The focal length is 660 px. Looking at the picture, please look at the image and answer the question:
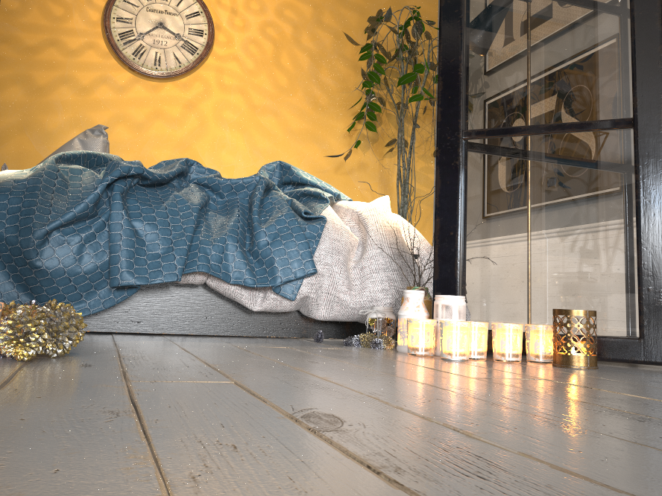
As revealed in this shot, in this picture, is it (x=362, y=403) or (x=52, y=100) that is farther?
(x=52, y=100)

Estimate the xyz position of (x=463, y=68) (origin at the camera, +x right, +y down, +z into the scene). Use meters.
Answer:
(0.41, -0.56, 2.01)

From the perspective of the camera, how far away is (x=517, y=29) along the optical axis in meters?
1.96

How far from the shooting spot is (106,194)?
210 centimetres

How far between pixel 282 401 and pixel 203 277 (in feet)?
4.38

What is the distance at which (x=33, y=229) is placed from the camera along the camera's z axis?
1947mm

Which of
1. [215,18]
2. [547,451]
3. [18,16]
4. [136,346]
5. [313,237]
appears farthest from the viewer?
[215,18]

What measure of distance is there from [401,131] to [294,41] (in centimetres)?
106

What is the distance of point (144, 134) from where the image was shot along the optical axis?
4.32 meters

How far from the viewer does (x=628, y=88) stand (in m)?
1.80

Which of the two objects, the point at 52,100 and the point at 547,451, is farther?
the point at 52,100

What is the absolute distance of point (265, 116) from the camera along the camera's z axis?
460cm

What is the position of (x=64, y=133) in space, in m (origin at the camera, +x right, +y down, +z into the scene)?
(-1.69, -0.73, 4.16)

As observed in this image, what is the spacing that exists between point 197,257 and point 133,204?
28 cm

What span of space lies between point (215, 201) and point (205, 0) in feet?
8.66

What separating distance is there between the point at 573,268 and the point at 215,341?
1.06m

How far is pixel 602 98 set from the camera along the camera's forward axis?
1831 mm

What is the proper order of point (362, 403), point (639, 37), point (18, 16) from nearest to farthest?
1. point (362, 403)
2. point (639, 37)
3. point (18, 16)

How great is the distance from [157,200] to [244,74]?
8.47 ft

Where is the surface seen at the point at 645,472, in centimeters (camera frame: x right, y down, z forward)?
(26, 18, 56)

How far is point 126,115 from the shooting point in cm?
429

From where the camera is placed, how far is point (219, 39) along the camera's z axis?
4526 mm
